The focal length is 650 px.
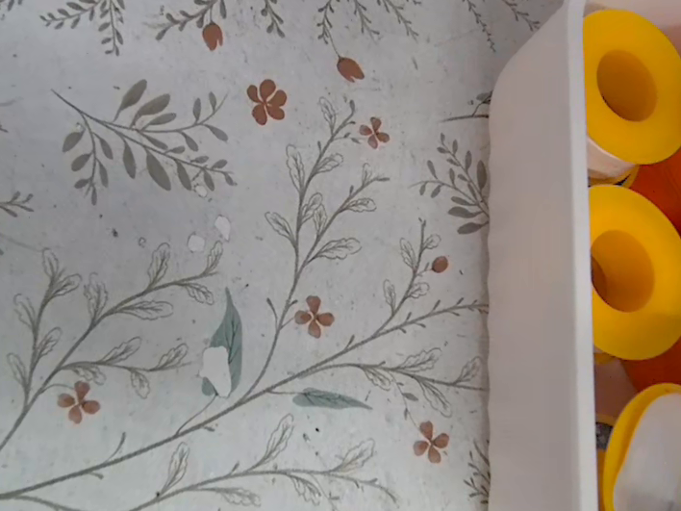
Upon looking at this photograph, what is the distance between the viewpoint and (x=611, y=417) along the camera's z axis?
0.266 meters

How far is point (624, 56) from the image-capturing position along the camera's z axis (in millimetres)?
257

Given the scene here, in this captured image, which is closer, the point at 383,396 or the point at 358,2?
the point at 383,396

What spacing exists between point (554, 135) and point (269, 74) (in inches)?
4.15

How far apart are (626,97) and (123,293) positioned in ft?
0.666

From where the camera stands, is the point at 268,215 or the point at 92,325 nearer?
the point at 92,325

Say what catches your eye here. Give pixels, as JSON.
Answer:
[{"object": "box wall", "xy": [530, 303]}]

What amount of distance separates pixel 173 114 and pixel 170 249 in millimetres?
47

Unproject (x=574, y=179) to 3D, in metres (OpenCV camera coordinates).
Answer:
(0.071, -0.022, 0.209)

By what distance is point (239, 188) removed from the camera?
0.236 m

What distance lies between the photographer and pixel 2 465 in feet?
0.616

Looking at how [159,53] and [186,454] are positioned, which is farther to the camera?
[159,53]

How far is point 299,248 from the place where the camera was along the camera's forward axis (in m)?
0.240

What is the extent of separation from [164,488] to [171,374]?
3.4cm

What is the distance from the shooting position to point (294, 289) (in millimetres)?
236

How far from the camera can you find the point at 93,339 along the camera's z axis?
205 mm

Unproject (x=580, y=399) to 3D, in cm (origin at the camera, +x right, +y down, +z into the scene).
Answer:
(6.7, 3.9, 19.0)

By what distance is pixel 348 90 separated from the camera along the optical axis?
26.1 cm
